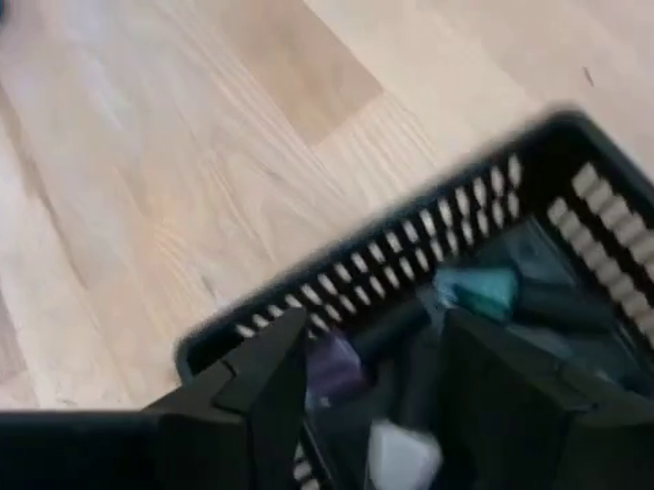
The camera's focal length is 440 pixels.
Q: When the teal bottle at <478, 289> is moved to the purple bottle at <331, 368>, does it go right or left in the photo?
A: Left
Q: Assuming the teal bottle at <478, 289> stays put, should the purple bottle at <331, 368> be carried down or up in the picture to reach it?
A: Up
